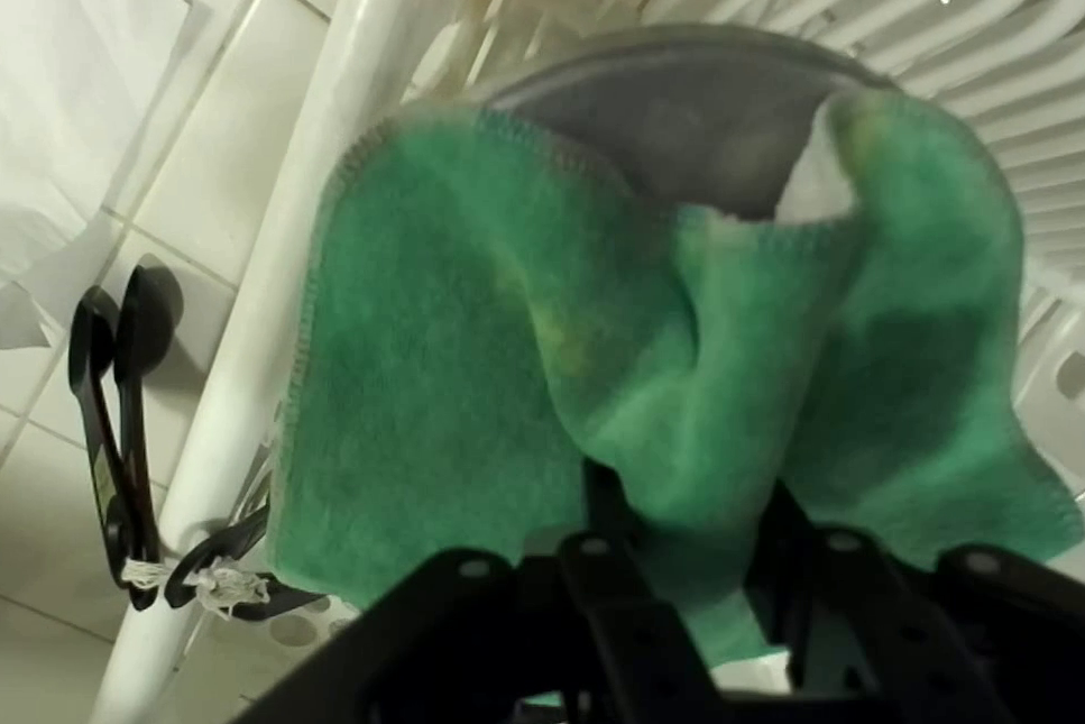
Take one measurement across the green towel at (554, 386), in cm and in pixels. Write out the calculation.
Physical size ~ 13.4 cm
Endpoints: (287, 397), (1011, 368)
Size in pixels = sqrt((1011 - 287)**2 + (397 - 368)**2) = 725 px
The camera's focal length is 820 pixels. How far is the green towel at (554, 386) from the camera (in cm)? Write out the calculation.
Depth = focal length * physical size / size in pixels = 820 * 13.4 / 725 = 15.2 cm
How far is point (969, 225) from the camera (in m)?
0.134
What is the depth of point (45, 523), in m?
0.406
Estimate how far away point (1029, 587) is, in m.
0.114
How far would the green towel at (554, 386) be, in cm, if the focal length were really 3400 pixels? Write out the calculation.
Depth = focal length * physical size / size in pixels = 3400 * 13.4 / 725 = 62.8 cm
